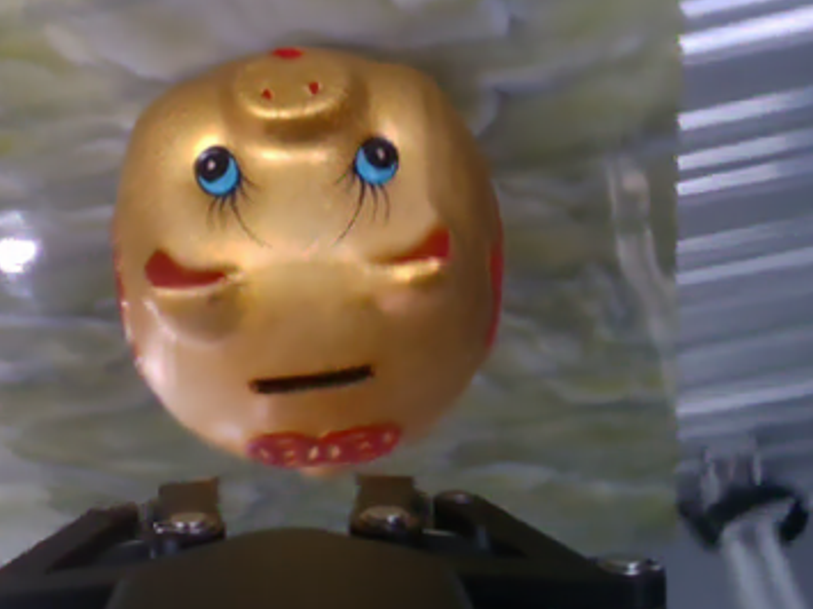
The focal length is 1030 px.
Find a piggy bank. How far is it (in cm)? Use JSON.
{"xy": [308, 234], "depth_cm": 28.5}
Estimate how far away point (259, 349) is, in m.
0.294
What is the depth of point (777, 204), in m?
0.434
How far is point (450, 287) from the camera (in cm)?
29.0
